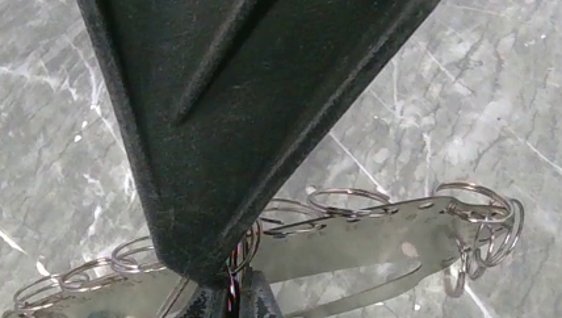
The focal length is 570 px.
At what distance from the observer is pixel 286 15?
3.76 inches

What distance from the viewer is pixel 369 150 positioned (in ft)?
0.989

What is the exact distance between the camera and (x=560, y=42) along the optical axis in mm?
326

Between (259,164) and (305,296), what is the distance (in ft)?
0.536

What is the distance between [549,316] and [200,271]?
0.186 m

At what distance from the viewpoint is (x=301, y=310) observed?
0.832ft

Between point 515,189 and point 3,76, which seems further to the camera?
point 3,76

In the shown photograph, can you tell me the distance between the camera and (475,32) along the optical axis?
1.112 ft

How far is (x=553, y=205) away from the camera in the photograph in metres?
0.270

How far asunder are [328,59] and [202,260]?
0.158ft

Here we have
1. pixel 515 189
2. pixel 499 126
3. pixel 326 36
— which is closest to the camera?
pixel 326 36

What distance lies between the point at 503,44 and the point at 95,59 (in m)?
0.249

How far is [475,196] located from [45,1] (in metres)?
0.324

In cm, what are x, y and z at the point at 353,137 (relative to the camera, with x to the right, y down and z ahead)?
(3.9, -1.1, 30.7)

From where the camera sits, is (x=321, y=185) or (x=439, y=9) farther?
(x=439, y=9)

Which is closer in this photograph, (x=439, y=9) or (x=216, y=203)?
(x=216, y=203)

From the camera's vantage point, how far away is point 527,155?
287 mm

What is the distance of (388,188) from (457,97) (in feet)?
0.225

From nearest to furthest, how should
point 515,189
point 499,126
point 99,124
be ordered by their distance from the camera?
point 515,189
point 499,126
point 99,124

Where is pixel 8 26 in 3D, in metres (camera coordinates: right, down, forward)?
(-0.192, -0.092, 0.402)

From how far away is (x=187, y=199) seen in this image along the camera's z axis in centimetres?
11.0

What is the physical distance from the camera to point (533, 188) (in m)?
0.276

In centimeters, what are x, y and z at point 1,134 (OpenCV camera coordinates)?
(-17.1, -1.4, 34.4)
